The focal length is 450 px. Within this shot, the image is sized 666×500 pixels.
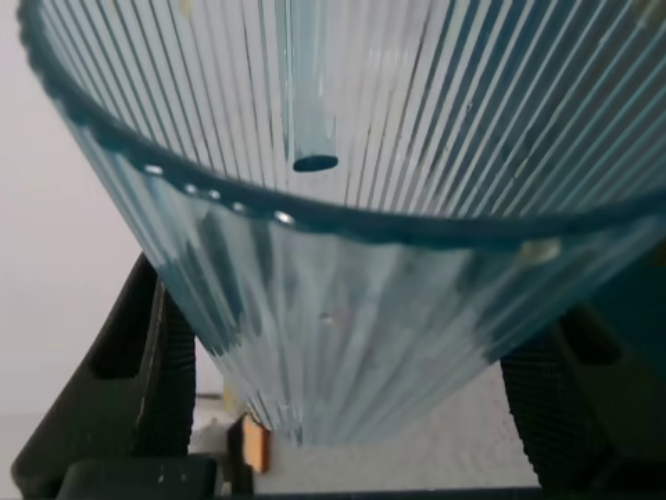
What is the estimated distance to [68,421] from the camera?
2.64 inches

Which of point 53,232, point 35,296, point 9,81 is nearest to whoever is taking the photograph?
point 9,81

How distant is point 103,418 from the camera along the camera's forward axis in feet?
0.222

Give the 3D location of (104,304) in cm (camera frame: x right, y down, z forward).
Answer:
(-34.8, 8.4, 66.0)

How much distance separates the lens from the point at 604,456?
0.232 ft

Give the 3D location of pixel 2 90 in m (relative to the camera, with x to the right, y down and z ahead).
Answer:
(-0.339, -0.163, 0.433)

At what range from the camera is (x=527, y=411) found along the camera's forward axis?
0.094 metres

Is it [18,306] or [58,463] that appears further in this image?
[18,306]

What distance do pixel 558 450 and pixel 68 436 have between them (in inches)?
3.26

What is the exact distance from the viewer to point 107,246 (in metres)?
0.591

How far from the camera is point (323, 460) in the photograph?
61.6cm

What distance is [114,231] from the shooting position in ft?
1.896

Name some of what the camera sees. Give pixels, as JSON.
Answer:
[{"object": "tumbler", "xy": [423, 264]}]

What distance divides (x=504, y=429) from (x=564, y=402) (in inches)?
11.16

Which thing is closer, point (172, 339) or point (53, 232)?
point (172, 339)

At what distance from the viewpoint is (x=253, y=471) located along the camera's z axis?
3.021 feet

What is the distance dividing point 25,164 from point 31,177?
16 mm

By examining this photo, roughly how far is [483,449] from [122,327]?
336 millimetres
